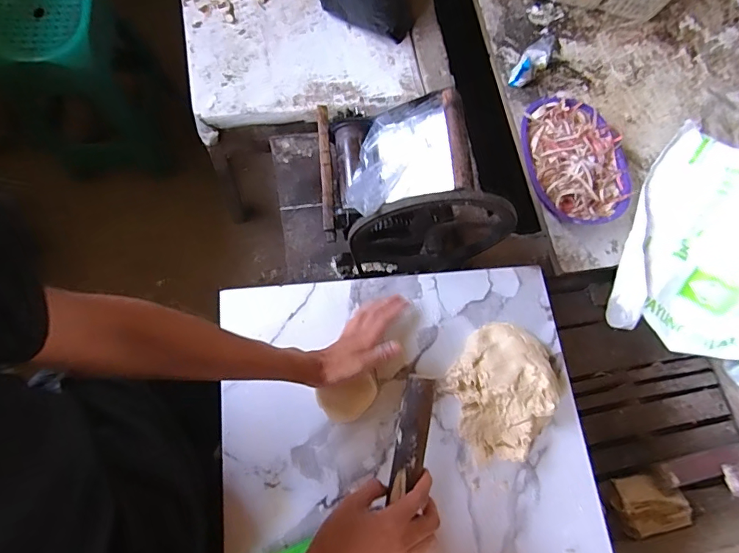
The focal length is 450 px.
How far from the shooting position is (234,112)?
102.3cm

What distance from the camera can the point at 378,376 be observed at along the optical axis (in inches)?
25.06

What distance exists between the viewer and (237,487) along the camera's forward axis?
570 mm

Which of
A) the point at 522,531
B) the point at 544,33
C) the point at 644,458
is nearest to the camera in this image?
the point at 522,531

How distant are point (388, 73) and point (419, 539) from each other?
39.36 inches

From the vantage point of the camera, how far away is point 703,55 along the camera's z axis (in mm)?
1204

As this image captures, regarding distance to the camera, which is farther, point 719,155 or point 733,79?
point 733,79

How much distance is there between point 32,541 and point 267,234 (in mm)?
1355

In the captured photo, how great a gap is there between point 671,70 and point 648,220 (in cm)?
52.1

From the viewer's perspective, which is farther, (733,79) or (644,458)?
(733,79)

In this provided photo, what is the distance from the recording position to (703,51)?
120.9 centimetres

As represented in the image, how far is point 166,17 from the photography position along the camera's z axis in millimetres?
1273

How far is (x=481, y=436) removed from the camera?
61.9cm

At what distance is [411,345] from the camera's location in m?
0.657

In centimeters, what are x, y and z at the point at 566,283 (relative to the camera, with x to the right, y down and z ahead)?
(50.5, 1.8, 115.8)

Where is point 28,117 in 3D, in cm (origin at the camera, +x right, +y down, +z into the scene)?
(-118.9, -55.6, 157.7)

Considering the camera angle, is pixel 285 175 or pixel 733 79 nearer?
pixel 285 175

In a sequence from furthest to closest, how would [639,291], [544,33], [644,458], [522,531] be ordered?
[544,33] → [644,458] → [639,291] → [522,531]

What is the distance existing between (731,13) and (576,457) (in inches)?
53.80

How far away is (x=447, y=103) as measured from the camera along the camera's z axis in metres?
0.682

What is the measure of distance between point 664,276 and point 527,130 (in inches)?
16.21

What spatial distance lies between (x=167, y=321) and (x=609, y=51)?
127.4cm

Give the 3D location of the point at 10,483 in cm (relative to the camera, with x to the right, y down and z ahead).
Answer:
(-19.7, 11.4, 24.8)
